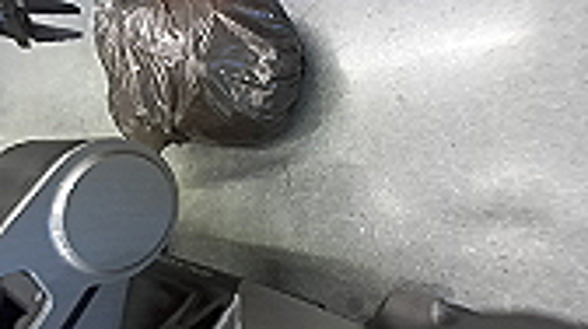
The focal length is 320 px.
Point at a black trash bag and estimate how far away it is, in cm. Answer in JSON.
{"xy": [204, 57], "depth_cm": 41.5}
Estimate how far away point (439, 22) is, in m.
0.43
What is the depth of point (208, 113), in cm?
45.0
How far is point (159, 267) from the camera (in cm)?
40.8
